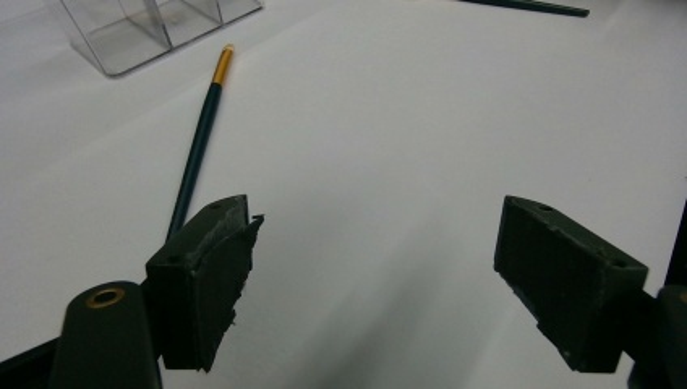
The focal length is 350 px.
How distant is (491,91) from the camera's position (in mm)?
230

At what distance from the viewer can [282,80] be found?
22.5 centimetres

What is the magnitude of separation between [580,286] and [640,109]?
0.23m

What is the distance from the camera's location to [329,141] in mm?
197

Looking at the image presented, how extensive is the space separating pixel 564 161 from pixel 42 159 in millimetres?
282

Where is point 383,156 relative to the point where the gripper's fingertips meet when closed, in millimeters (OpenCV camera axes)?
(12, -28, 80)

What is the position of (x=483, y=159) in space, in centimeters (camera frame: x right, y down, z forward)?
(7.8, -2.0, 19.6)

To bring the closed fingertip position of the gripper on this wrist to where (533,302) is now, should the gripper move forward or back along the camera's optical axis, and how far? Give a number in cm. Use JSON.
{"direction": "back", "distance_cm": 3.1}

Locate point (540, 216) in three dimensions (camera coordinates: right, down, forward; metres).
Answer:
(0.046, 0.005, 0.082)

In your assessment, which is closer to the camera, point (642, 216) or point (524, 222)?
point (524, 222)

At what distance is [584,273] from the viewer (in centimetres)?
6.8

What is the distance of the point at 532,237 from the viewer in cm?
8.3

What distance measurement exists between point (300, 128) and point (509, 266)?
0.14m

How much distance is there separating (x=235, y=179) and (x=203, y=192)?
1.7cm

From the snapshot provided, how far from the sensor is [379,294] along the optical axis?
5.87 inches

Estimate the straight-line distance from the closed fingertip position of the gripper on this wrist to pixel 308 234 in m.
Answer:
0.06

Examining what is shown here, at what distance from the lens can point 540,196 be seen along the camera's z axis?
0.18m

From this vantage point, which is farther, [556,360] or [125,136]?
[125,136]

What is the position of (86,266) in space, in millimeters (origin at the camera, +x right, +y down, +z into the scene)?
(-110, 31, 149)

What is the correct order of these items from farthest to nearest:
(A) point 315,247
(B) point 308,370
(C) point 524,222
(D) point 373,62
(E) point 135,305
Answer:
1. (D) point 373,62
2. (A) point 315,247
3. (B) point 308,370
4. (C) point 524,222
5. (E) point 135,305

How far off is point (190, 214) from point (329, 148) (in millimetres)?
79

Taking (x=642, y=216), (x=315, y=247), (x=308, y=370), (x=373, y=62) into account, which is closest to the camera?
(x=308, y=370)

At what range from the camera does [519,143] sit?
0.20 m

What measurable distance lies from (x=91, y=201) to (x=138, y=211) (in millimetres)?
24

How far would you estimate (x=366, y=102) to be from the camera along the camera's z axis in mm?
217

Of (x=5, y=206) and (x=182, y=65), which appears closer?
(x=5, y=206)

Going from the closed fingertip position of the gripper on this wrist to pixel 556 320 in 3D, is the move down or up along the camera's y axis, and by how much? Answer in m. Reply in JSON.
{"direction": "down", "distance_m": 0.020}
